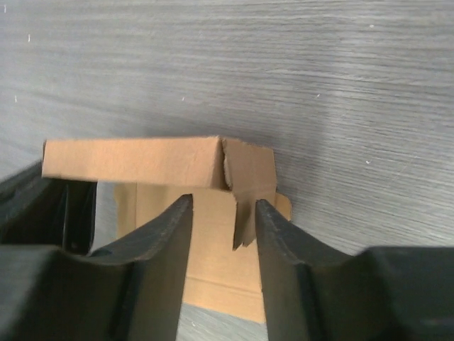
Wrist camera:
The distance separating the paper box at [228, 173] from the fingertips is 2.6 cm.
